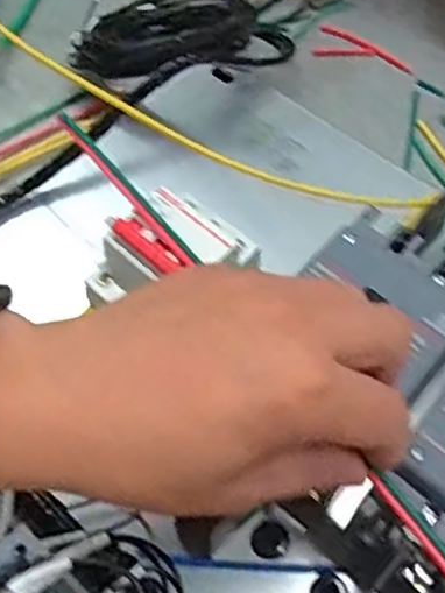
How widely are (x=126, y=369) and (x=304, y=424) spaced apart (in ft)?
0.202

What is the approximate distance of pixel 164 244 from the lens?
378 mm

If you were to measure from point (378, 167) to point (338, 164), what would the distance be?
2.9cm

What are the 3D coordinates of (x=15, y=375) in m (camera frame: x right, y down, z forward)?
(-0.067, 0.025, 0.250)

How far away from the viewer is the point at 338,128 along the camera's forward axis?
0.525m

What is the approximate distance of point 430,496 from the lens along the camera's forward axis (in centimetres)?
33.1

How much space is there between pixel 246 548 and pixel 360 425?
13.4 centimetres

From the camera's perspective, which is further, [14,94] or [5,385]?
[14,94]

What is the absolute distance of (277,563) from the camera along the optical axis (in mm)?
370

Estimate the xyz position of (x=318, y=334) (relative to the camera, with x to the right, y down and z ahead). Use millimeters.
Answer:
(33, 13, 270)

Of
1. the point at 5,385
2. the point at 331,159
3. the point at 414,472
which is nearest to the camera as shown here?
the point at 5,385

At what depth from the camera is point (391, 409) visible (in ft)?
0.917

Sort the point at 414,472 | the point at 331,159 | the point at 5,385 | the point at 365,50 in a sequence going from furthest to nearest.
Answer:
the point at 365,50 → the point at 331,159 → the point at 414,472 → the point at 5,385

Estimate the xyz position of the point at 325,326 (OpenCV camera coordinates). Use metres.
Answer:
(0.036, 0.010, 0.273)

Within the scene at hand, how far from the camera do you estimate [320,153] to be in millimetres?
507

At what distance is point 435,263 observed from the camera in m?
0.392

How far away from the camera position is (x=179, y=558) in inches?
14.80

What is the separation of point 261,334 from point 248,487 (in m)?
0.057

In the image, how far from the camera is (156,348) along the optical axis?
10.18 inches

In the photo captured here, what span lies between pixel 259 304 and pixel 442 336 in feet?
0.403

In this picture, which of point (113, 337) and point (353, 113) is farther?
point (353, 113)

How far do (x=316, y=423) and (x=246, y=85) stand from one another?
1.075 feet

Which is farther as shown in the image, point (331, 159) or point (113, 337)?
point (331, 159)
